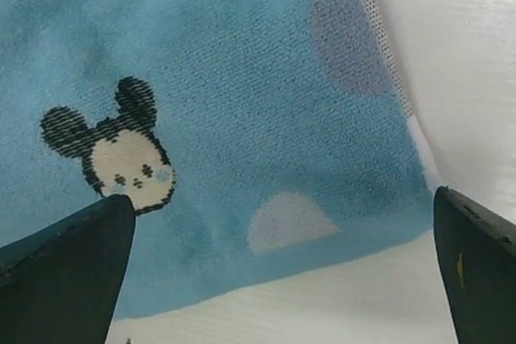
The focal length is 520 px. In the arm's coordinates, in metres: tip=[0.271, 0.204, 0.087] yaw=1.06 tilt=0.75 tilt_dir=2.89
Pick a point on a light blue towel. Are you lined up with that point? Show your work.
Light blue towel: at (127, 3)
Where the gripper would land, going straight down: (323, 163)
Offset right in the picture ≈ -0.080 m
Offset up in the picture ≈ 0.064 m
Picture right, in the arm's axes = (cos(yaw), sin(yaw)) = (cos(1.06), sin(1.06)) = (0.489, 0.872)
Picture up, in the arm's axes = (-sin(yaw), cos(yaw)) = (-0.872, 0.489)
Move = offset right × picture right + offset up × picture up = -0.080 × (0.489, 0.872) + 0.064 × (-0.872, 0.489) = (-0.095, -0.038) m
Target = tip + move = (0.271, 0.204) + (-0.095, -0.038) = (0.176, 0.166) m
Distance to move = √((-0.095)² + (-0.038)²) = 0.102 m
Lined up (within 0.02 m)? 0.102 ≥ 0.02, so no
